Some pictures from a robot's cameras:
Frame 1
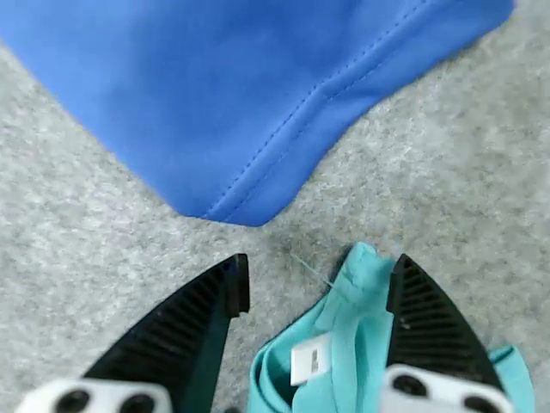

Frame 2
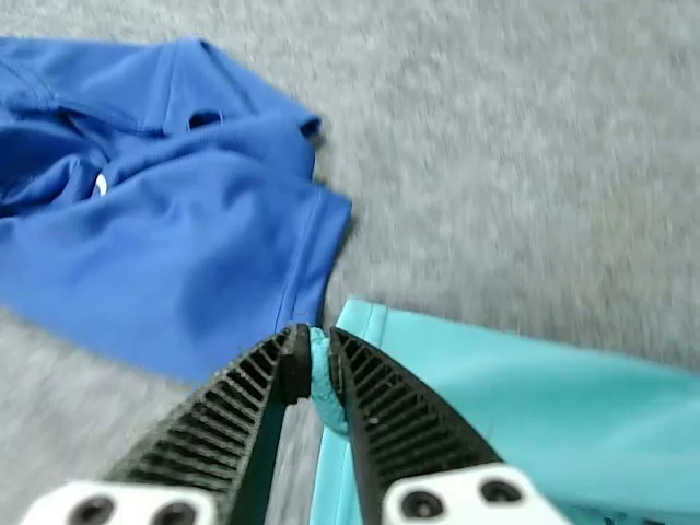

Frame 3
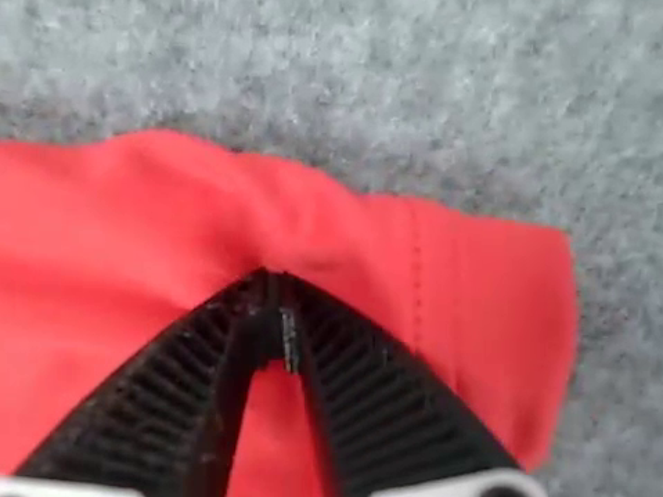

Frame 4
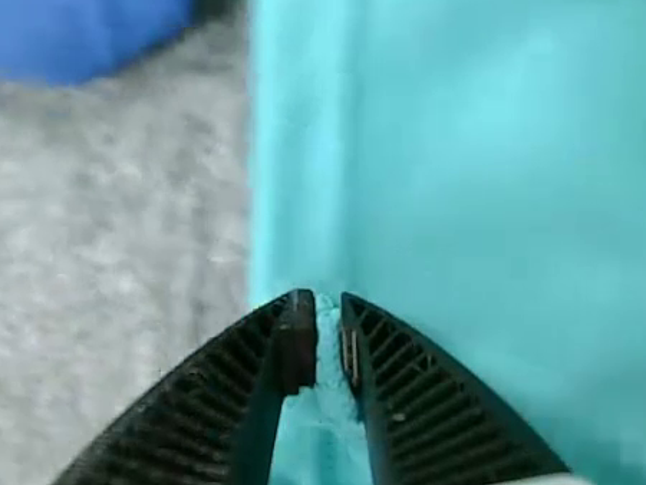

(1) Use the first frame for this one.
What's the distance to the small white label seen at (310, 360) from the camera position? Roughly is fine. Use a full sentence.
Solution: Measured from the camera, the small white label seen at (310, 360) is 15 cm away.
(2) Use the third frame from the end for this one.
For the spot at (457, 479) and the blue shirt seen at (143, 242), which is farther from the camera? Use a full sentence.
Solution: Between the spot at (457, 479) and the blue shirt seen at (143, 242), the greater distance from the camera belongs to the blue shirt seen at (143, 242).
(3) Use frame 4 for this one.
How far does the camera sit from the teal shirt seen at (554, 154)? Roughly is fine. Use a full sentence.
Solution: The range from the camera to the teal shirt seen at (554, 154) is 12 cm.
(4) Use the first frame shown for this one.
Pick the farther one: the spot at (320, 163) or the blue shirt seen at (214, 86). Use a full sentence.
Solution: As for the spot at (320, 163) and the blue shirt seen at (214, 86), the farther away is the spot at (320, 163).
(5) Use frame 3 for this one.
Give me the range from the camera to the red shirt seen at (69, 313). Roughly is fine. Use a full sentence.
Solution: The estimated depth of the red shirt seen at (69, 313) from the camera is 11 cm.
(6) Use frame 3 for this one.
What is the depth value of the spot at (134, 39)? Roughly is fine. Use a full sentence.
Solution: From where the picture was taken, the spot at (134, 39) is about 10 cm away.
